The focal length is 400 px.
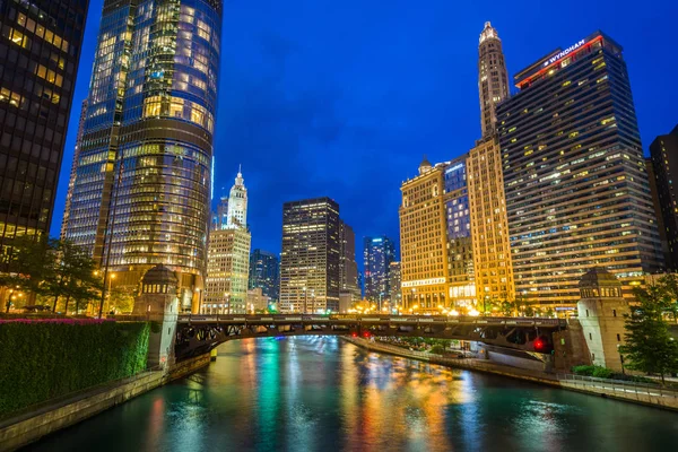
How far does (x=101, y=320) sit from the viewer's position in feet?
152

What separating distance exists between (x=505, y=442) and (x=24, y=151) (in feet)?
298

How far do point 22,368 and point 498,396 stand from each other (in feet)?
174

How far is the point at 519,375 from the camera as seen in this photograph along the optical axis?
6500cm

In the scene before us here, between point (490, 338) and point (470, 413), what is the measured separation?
2555 centimetres

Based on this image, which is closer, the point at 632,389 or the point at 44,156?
the point at 632,389

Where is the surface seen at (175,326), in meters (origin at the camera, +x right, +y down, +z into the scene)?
(-27.22, 16.67, 66.38)

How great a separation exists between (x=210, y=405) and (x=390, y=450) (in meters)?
24.6

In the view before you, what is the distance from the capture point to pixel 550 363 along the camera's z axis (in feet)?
213

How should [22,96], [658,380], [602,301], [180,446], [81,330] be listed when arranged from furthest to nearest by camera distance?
[22,96]
[602,301]
[658,380]
[81,330]
[180,446]

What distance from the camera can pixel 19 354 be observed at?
104 feet

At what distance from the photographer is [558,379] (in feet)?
192

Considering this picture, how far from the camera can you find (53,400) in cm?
3525

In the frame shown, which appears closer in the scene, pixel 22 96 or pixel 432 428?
pixel 432 428

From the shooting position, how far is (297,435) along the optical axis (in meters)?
37.3

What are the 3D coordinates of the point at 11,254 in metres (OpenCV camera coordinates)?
(-47.27, 4.16, 57.53)

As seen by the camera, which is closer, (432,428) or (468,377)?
(432,428)

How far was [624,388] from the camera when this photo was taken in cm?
4797

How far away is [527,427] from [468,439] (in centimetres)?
772

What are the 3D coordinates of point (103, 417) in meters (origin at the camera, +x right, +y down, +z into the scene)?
(-23.82, 19.36, 40.25)

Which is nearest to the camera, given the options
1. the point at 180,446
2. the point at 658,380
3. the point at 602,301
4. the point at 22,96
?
the point at 180,446

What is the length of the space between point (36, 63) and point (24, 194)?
26289 millimetres

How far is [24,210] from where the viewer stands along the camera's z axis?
75.2 metres
